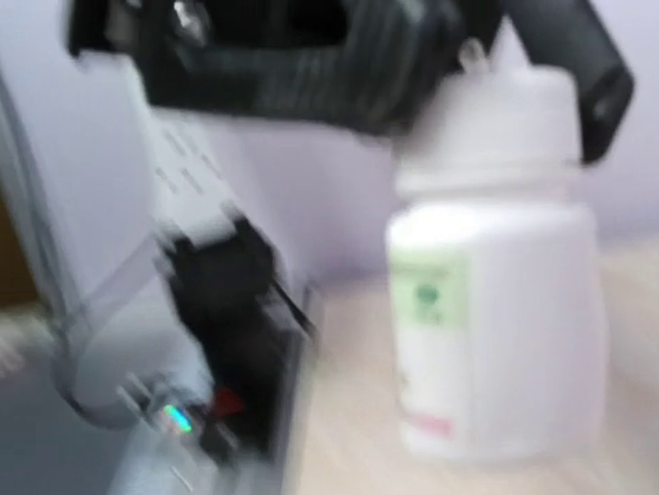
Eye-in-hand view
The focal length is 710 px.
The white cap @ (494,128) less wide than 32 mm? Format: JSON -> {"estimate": true}
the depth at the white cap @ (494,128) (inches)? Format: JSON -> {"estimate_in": 3.3}
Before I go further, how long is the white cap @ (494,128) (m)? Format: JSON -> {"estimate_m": 0.024}
